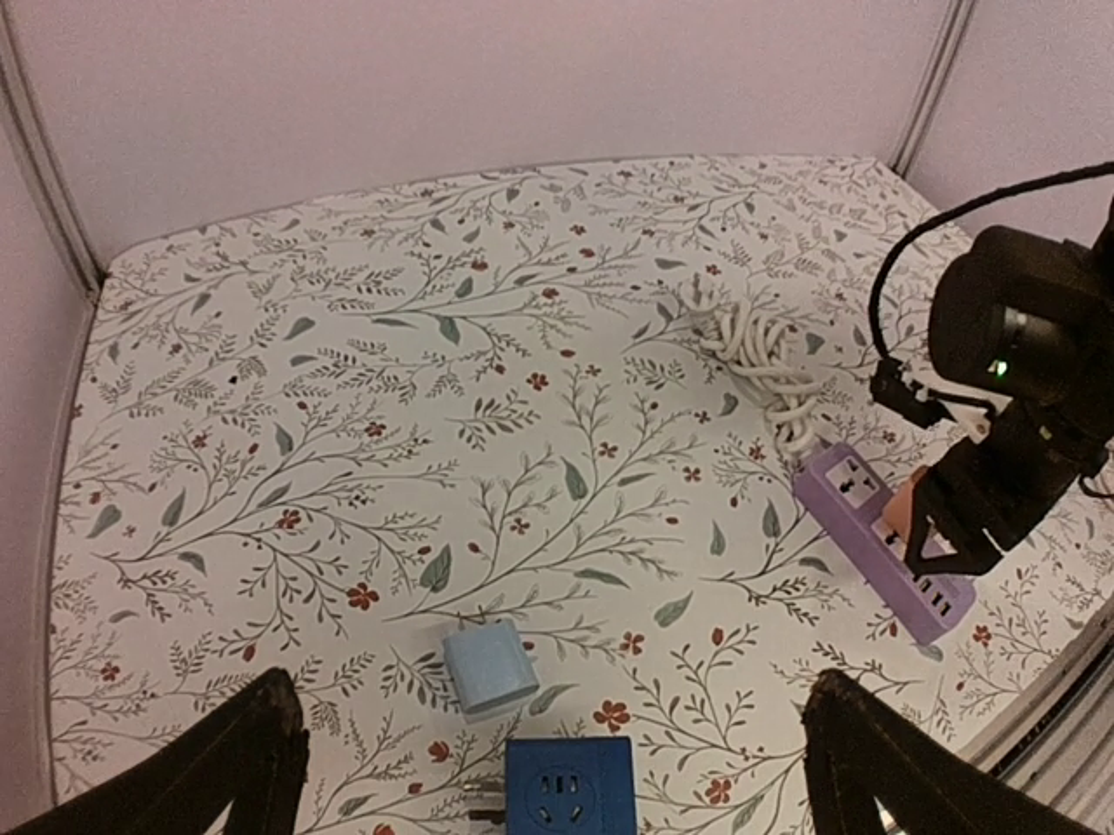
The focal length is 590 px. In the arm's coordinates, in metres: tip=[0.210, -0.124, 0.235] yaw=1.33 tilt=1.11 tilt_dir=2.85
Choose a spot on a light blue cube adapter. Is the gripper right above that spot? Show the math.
Light blue cube adapter: at (484, 656)
Going straight down, the gripper lands at: (515, 771)
Gap right in the image: about -0.017 m
Gap up in the image: about 0.064 m
Image right, in the arm's axes = (cos(yaw), sin(yaw)) = (cos(1.33), sin(1.33)) = (0.238, 0.971)
Image up, in the arm's axes = (-sin(yaw), cos(yaw)) = (-0.971, 0.238)
Move = gap right * image right + gap up * image up = -0.017 * (0.238, 0.971) + 0.064 * (-0.971, 0.238) = (-0.066, -0.001) m
Goal = tip + move = (0.210, -0.124) + (-0.066, -0.001) = (0.144, -0.125) m
Length of the move = sqrt((-0.066)^2 + (-0.001)^2) = 0.066 m
Lined up (within 0.02 m)? 0.066 >= 0.02, so no
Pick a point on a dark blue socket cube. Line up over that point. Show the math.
Dark blue socket cube: at (570, 787)
Going straight down, the gripper lands at: (515, 771)
Gap right in the image: about 0.024 m
Gap up in the image: about -0.006 m
Image right, in the arm's axes = (cos(yaw), sin(yaw)) = (cos(1.33), sin(1.33)) = (0.238, 0.971)
Image up, in the arm's axes = (-sin(yaw), cos(yaw)) = (-0.971, 0.238)
Move = gap right * image right + gap up * image up = 0.024 * (0.238, 0.971) + (-0.006) * (-0.971, 0.238) = (0.012, 0.022) m
Goal = tip + move = (0.210, -0.124) + (0.012, 0.022) = (0.222, -0.102) m
Length of the move = sqrt(0.012^2 + 0.022^2) = 0.025 m
Lined up to begin with (within 0.02 m)? 0.025 >= 0.02, so no
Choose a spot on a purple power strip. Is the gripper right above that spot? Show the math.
Purple power strip: at (838, 486)
Going straight down, the gripper lands at: (515, 771)
Gap right in the image: about 0.218 m
Gap up in the image: about 0.177 m
Image right, in the arm's axes = (cos(yaw), sin(yaw)) = (cos(1.33), sin(1.33)) = (0.238, 0.971)
Image up, in the arm's axes = (-sin(yaw), cos(yaw)) = (-0.971, 0.238)
Move = gap right * image right + gap up * image up = 0.218 * (0.238, 0.971) + 0.177 * (-0.971, 0.238) = (-0.120, 0.254) m
Goal = tip + move = (0.210, -0.124) + (-0.120, 0.254) = (0.090, 0.130) m
Length of the move = sqrt((-0.120)^2 + 0.254^2) = 0.281 m
Lined up (within 0.02 m)? 0.281 >= 0.02, so no
